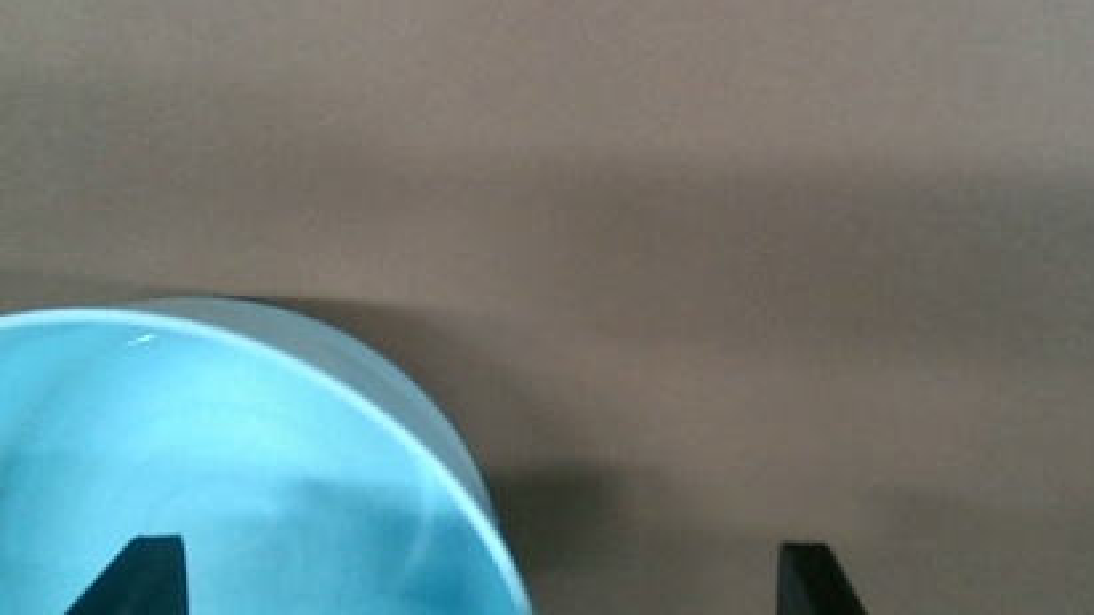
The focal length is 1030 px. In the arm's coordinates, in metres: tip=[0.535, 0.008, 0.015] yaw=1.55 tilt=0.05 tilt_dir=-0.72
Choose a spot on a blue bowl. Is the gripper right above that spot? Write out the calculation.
Blue bowl: at (235, 563)
Where the gripper would land: (502, 510)
Gap right in the picture: about -0.049 m
Gap up in the picture: about -0.010 m
Picture right, in the arm's axes = (cos(yaw), sin(yaw)) = (cos(1.55), sin(1.55)) = (0.021, 1.000)
Picture up, in the arm's axes = (-sin(yaw), cos(yaw)) = (-1.000, 0.021)
Move = gap right * picture right + gap up * picture up = -0.049 * (0.021, 1.000) + (-0.010) * (-1.000, 0.021) = (0.009, -0.049) m
Target = tip + move = (0.535, 0.008) + (0.009, -0.049) = (0.544, -0.041) m
Distance to move = sqrt(0.009^2 + (-0.049)^2) = 0.050 m
Lined up (within 0.02 m)? 0.050 >= 0.02, so no
